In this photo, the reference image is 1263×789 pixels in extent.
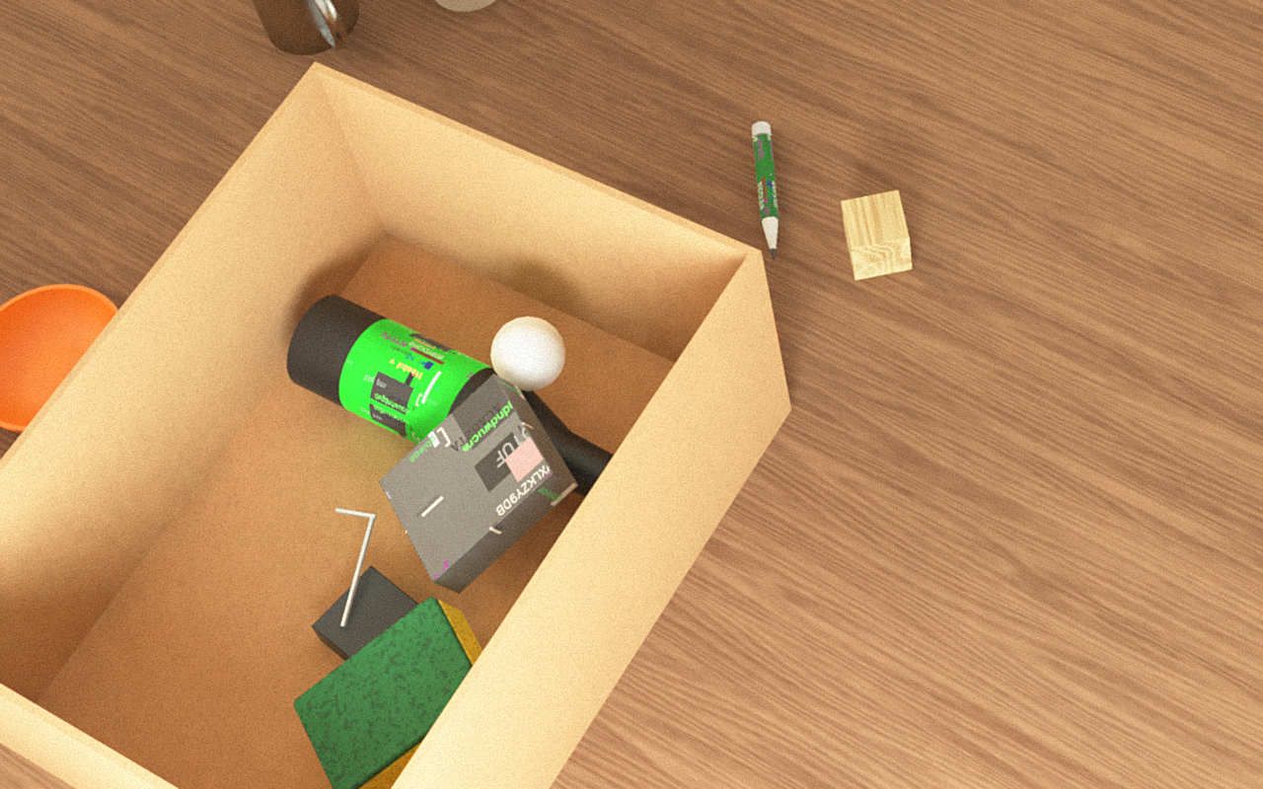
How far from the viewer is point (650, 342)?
1398 mm

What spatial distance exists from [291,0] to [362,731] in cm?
52.1

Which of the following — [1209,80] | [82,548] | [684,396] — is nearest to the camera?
[684,396]

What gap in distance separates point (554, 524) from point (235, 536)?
19.4 centimetres

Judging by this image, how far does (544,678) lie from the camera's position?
1.210m

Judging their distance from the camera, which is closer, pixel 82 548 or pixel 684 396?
pixel 684 396

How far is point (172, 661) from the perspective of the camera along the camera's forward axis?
1.354m

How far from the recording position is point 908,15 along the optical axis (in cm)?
151.3

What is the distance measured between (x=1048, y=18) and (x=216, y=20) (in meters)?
0.564

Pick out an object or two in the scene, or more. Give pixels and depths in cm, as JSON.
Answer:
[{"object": "marker", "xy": [766, 182], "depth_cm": 144.9}, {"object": "bowl", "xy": [44, 345], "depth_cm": 148.1}]

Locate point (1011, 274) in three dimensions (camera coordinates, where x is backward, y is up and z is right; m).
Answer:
(-1.402, 0.072, 0.229)

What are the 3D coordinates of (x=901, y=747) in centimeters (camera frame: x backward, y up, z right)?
(-126.2, -19.1, 14.6)

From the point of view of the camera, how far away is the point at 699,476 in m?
1.289

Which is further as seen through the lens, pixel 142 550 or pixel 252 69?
pixel 252 69

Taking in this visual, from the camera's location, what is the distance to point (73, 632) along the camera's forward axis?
1.358m

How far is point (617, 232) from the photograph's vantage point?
1299 mm

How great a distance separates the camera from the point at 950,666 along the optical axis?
1.281 metres

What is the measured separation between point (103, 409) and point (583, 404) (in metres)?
0.285
